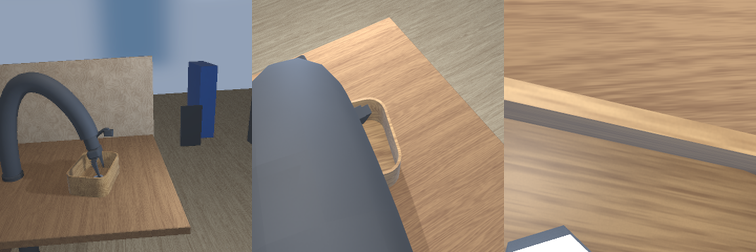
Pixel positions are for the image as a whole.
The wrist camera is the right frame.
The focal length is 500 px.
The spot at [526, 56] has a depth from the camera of one hundred ninety-two millimetres.
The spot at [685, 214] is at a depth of two hundred two millimetres.
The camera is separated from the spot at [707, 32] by two hundred ten millimetres.
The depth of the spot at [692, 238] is two hundred two millimetres.
